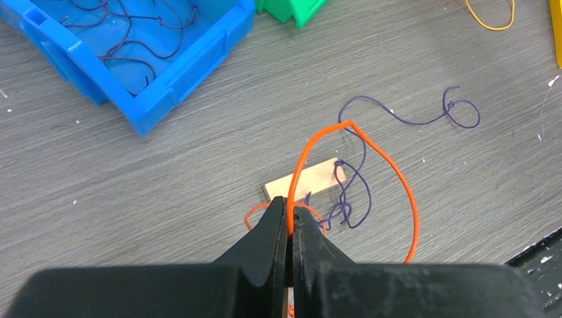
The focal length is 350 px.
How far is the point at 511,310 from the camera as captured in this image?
0.100ft

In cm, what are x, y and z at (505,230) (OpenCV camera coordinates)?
(23.4, 7.5, 35.3)

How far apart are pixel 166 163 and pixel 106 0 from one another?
0.176m

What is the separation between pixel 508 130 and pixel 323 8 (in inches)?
10.04

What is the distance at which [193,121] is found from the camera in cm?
33.9

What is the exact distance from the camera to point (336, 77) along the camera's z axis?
380 mm

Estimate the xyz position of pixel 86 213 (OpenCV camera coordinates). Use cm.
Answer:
(-16.2, 4.6, 30.0)

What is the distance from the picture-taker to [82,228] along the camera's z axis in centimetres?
29.6

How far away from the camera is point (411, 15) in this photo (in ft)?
1.390

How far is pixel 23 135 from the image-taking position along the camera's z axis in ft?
1.025

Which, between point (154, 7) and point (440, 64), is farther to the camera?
point (440, 64)

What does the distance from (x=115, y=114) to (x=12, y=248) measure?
13.5cm

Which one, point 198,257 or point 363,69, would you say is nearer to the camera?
point 198,257

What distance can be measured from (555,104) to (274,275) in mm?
491

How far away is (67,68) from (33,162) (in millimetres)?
100

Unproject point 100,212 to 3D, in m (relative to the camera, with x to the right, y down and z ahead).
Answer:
(-0.152, 0.046, 0.302)

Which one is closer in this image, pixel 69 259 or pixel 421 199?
pixel 69 259

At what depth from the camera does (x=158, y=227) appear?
305 millimetres

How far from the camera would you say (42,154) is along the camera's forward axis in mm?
310

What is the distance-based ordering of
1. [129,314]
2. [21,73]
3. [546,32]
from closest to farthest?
[129,314] → [21,73] → [546,32]

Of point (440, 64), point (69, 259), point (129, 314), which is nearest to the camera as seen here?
point (129, 314)

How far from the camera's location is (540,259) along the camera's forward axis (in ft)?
1.143

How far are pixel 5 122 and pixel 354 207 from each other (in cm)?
31.9
